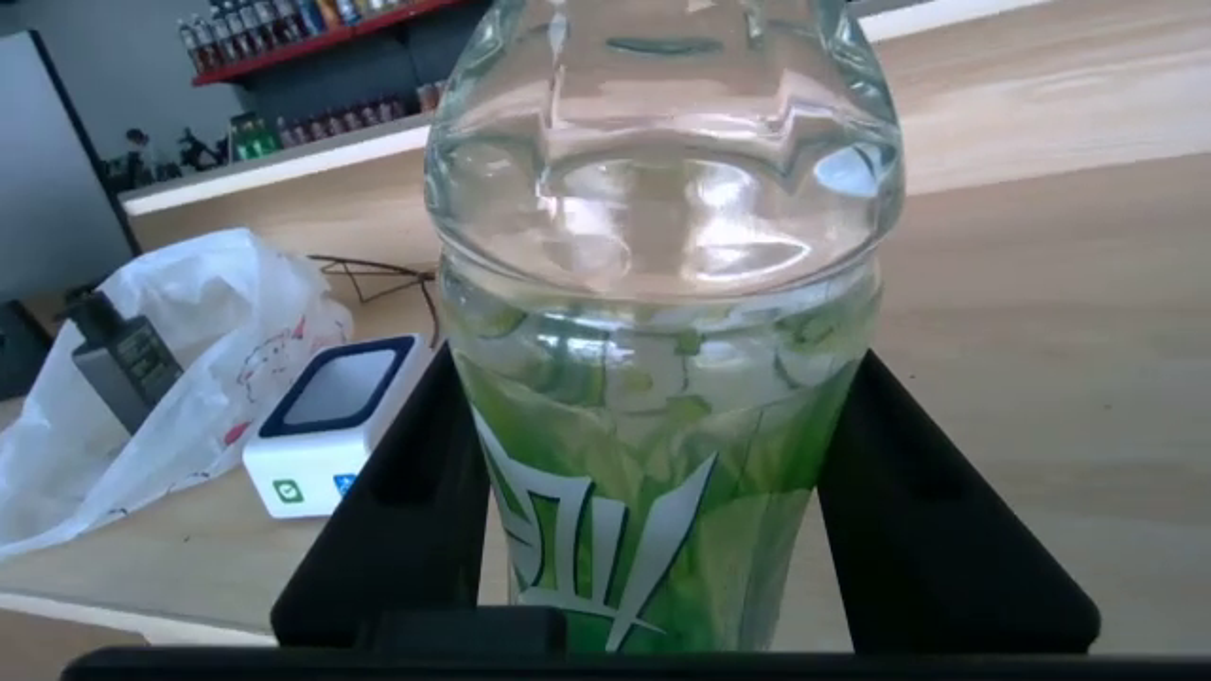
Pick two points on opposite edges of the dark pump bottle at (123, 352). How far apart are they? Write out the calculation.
Real size ≈ 7.1 cm
Edge pixels: (88, 381), (154, 328)
Size in the image = √((154 - 88)² + (381 - 328)²) = 85 px
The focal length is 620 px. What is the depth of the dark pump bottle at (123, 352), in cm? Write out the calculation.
Depth = focal length × real size / size in the image = 620 × 7.1 / 85 = 51.8 cm
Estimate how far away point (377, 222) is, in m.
0.808
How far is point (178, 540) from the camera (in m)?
0.405
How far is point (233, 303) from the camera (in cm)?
65.3
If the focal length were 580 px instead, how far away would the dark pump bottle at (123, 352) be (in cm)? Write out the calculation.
Depth = focal length × real size / size in the image = 580 × 7.1 / 85 = 48.4 cm
